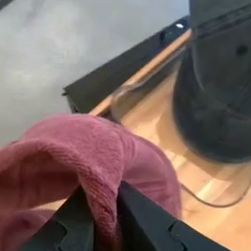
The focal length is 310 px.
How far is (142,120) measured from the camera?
1.485 ft

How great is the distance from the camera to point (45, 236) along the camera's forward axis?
0.207ft

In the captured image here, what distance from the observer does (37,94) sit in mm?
1463

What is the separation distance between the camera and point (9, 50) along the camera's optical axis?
158.5 cm

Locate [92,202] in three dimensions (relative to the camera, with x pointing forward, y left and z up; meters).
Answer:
(0.081, 0.009, -0.021)

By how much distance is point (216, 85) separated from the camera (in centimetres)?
33.9

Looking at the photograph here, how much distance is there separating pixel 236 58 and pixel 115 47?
52.23 inches

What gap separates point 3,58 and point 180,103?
1374 millimetres

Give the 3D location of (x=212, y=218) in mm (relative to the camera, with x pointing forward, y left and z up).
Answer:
(396, -107, -117)

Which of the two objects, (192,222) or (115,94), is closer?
(192,222)

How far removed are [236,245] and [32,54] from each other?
1438mm

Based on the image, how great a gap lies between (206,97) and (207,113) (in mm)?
27

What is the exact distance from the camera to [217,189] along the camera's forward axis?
0.412 metres

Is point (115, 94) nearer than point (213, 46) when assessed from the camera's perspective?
No

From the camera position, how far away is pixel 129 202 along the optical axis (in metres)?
0.084

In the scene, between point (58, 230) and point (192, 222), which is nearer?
point (58, 230)

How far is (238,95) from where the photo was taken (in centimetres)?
33.4
